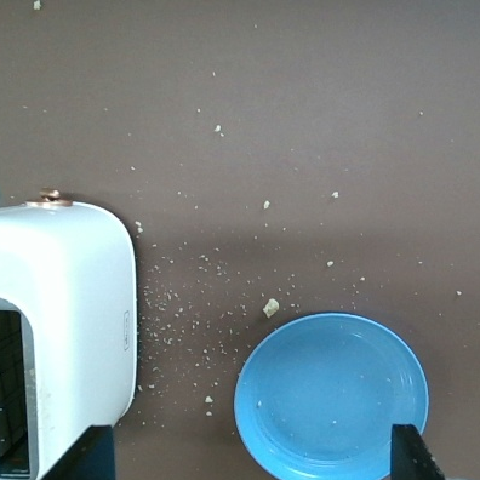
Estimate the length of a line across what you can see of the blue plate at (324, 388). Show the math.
Actual span ≈ 19.6 cm
Edge pixels: (272, 473), (387, 329)
Span in the image = √((387 - 272)² + (473 - 329)²) = 184 px
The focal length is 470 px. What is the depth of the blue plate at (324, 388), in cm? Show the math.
Depth = focal length × actual span / span in the image = 470 × 19.6 / 184 = 50.1 cm
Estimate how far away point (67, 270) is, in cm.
33.1
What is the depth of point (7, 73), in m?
0.442
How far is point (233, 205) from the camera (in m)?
0.467
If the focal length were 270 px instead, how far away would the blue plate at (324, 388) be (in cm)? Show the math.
Depth = focal length × actual span / span in the image = 270 × 19.6 / 184 = 28.8 cm
